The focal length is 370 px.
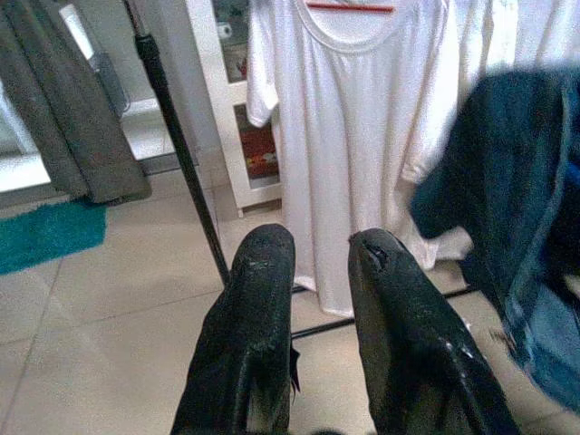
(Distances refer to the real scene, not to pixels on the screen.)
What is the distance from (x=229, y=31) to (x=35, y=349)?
999 mm

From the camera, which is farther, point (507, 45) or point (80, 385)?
point (80, 385)

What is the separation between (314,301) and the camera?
1017 mm

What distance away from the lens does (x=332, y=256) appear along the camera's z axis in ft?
2.797

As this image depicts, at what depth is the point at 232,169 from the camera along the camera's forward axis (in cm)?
114.9

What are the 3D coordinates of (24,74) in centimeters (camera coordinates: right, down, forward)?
(-80.0, -41.9, 108.7)

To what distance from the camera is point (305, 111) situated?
67.5cm

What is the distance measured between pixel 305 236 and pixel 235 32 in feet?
1.949

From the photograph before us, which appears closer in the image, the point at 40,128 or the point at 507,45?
the point at 507,45

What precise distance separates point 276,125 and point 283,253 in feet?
2.280

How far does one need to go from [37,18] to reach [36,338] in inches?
34.89

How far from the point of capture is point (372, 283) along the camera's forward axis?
0.075 metres

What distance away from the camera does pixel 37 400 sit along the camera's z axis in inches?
34.74

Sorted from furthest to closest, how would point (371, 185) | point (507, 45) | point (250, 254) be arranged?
1. point (371, 185)
2. point (507, 45)
3. point (250, 254)

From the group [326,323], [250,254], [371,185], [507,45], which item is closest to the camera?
[250,254]

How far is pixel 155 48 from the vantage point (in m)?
0.514

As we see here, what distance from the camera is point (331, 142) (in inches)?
26.89

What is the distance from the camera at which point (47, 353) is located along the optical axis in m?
0.971

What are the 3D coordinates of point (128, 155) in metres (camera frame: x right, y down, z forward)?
(-0.595, -0.217, 1.316)

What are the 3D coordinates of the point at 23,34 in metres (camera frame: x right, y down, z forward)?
(-0.768, -0.512, 1.039)

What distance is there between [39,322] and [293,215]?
815 mm

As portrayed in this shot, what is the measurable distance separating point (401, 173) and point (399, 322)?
1.809ft

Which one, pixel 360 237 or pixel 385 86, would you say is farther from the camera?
pixel 385 86
